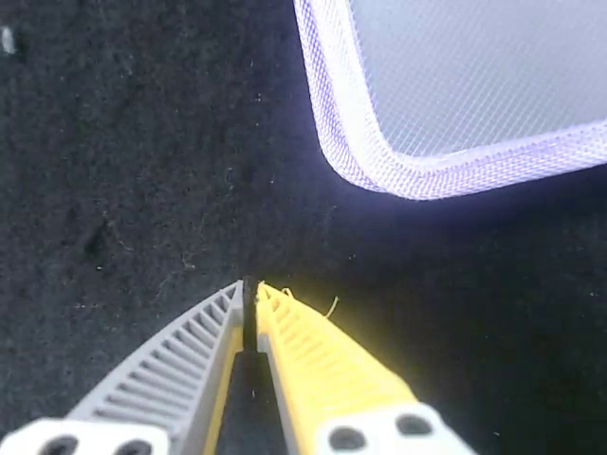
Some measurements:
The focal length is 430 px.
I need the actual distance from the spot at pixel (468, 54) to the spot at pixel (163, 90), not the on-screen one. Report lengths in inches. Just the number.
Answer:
3.9
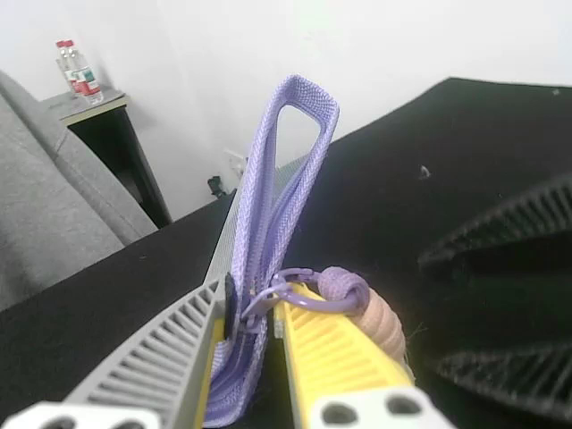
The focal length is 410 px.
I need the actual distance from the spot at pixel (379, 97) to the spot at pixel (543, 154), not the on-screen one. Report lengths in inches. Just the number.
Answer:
16.1
